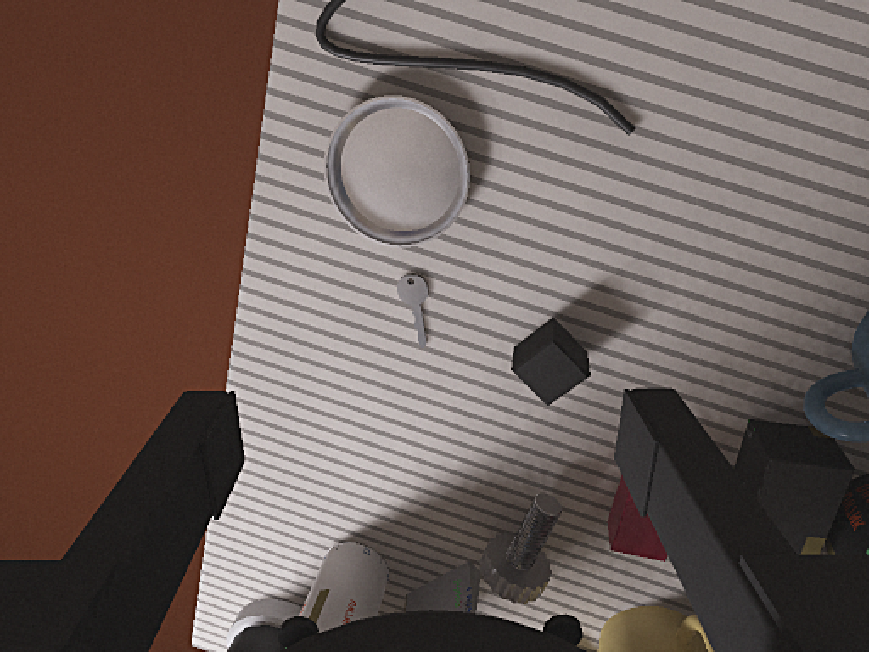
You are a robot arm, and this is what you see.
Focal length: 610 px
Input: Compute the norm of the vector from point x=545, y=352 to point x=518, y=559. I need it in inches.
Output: 6.2
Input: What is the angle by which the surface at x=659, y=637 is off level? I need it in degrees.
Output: 83
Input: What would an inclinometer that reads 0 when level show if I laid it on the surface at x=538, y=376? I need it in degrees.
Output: 0
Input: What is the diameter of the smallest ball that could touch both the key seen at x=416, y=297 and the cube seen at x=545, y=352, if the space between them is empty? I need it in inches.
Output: 2.2
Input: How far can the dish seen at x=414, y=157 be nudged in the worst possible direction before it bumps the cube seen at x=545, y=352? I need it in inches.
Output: 3.3
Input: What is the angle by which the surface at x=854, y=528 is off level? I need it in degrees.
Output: 86
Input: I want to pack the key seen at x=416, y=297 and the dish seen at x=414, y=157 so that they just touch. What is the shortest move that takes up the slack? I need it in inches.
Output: 0.9
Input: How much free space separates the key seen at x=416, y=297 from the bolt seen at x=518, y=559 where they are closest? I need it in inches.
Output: 4.8
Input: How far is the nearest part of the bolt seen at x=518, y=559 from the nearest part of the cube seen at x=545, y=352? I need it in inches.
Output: 3.0
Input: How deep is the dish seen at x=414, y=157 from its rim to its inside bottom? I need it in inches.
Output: 0.4
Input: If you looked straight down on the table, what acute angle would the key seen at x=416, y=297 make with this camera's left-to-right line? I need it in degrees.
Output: 82
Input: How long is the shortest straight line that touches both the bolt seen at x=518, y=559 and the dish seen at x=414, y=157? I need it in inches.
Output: 7.2
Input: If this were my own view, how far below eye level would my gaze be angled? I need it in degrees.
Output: 63
